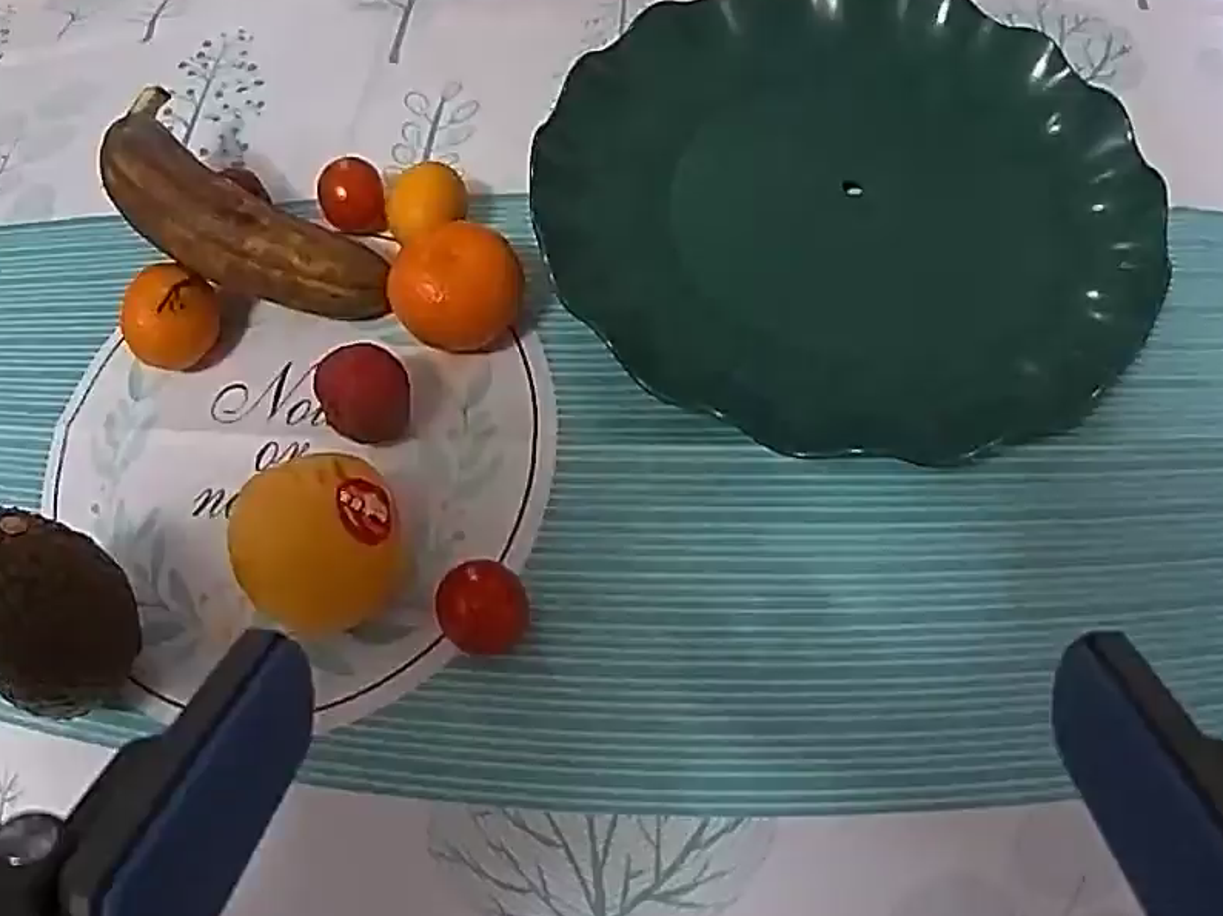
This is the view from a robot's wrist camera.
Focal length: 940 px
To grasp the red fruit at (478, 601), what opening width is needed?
1.1 inches

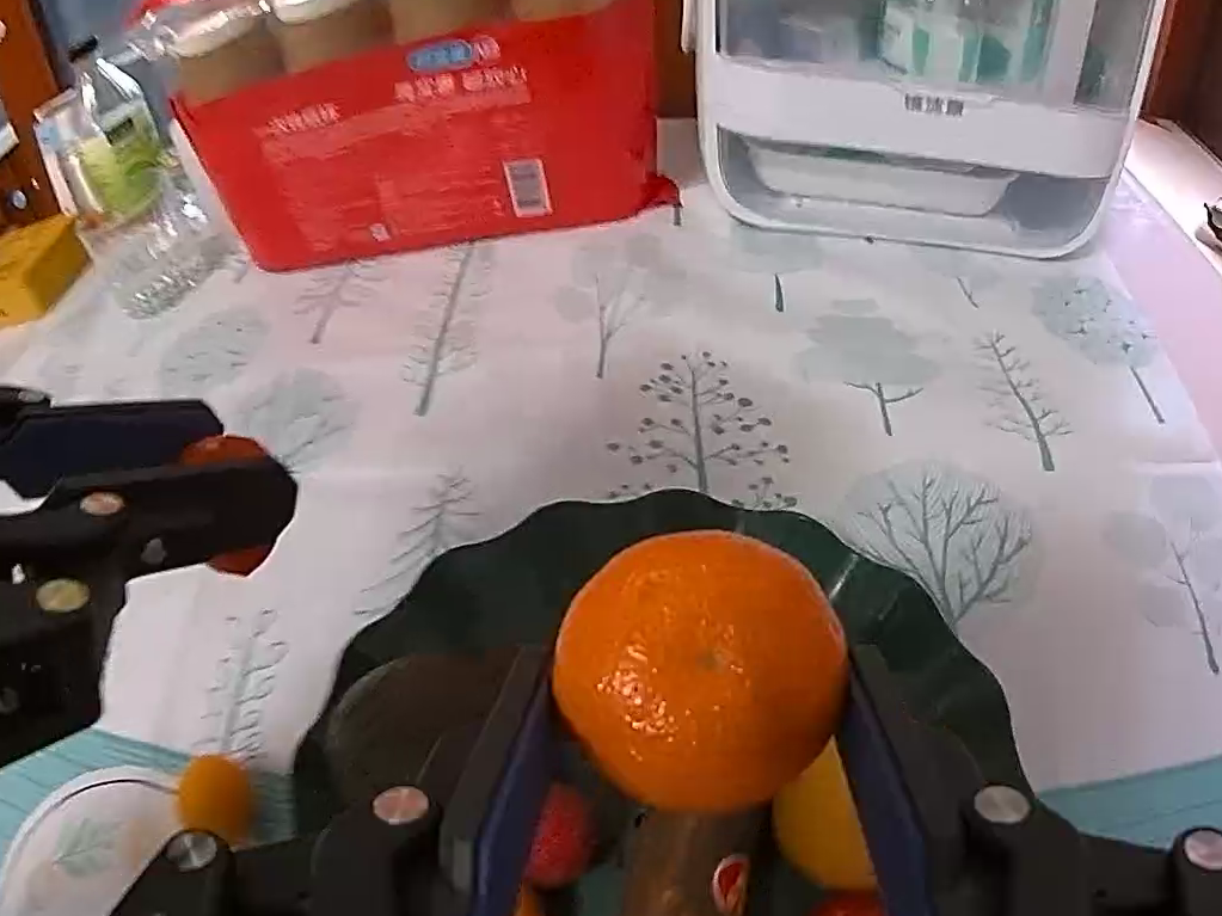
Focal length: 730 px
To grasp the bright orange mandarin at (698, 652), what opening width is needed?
1.7 inches

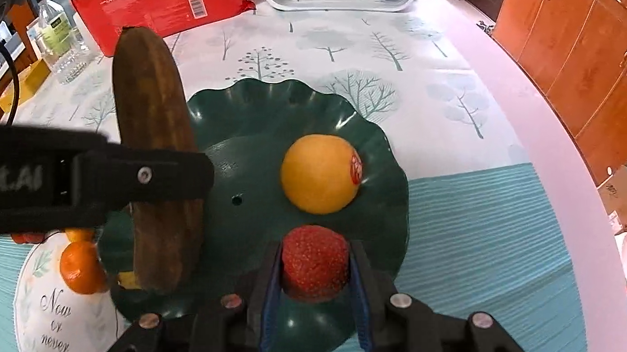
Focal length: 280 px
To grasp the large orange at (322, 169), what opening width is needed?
2.1 inches

